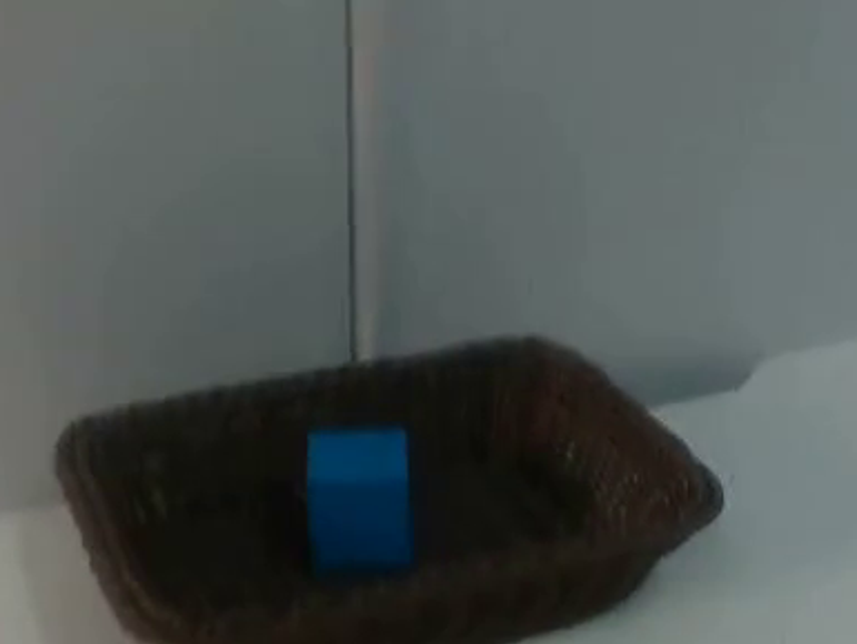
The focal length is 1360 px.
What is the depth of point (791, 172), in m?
0.830
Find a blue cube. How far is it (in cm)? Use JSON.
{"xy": [357, 469], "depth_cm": 65.1}
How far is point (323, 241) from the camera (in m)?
0.725
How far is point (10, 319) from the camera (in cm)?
67.7
